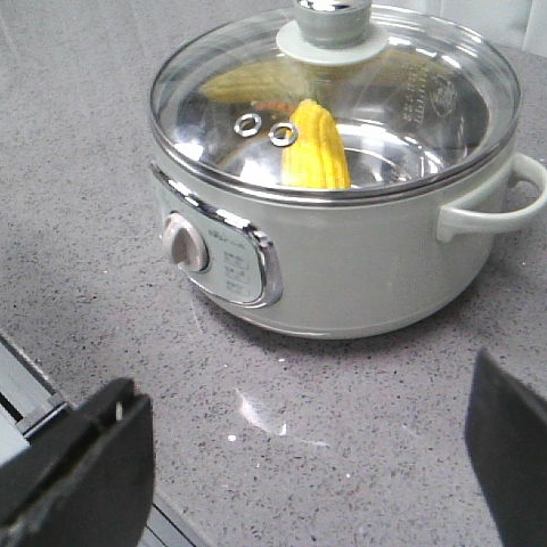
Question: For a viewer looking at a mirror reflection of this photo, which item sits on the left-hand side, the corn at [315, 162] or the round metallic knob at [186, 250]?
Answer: the corn

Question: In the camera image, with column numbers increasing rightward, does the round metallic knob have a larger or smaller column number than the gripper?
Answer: smaller

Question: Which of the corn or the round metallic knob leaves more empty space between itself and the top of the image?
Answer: the round metallic knob

